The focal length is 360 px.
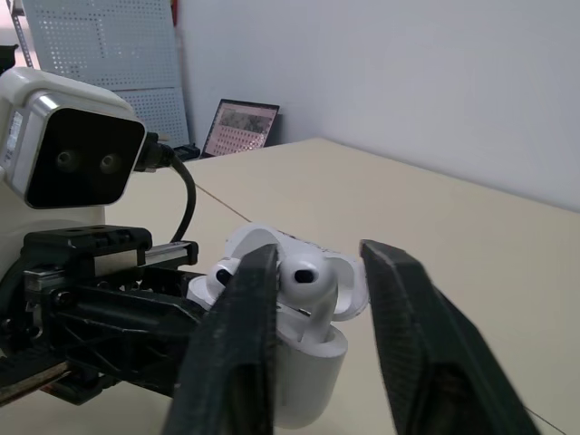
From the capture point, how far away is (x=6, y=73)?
11.5 cm

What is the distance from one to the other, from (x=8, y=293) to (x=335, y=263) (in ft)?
0.385

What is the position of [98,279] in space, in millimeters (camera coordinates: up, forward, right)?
(-22, 127, -71)

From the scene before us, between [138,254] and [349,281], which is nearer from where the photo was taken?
[349,281]

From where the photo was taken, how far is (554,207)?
0.521 m

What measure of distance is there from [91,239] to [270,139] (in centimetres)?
91.3

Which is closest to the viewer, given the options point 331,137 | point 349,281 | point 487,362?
point 487,362

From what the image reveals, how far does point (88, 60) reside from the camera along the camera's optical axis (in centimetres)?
103.8

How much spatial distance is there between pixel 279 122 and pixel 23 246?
89.8 centimetres

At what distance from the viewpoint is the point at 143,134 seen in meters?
0.142

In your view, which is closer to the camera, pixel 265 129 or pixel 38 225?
pixel 38 225

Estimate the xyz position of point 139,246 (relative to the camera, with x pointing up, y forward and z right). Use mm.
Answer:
(-12, 146, -64)

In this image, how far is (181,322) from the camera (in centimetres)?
9.9

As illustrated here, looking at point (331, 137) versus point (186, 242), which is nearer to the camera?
point (186, 242)

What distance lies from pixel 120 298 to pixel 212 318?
0.063 m

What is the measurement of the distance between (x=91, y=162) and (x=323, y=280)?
97 millimetres

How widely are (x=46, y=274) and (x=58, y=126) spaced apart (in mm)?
49

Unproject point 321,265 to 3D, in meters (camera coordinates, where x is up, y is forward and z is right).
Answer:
(-0.013, 0.095, 0.008)

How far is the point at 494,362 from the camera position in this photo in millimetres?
61

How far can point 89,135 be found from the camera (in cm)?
12.4

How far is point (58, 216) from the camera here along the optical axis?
5.29 inches

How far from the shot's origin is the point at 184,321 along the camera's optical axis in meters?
0.100

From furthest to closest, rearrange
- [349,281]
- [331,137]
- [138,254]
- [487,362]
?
[331,137], [138,254], [349,281], [487,362]
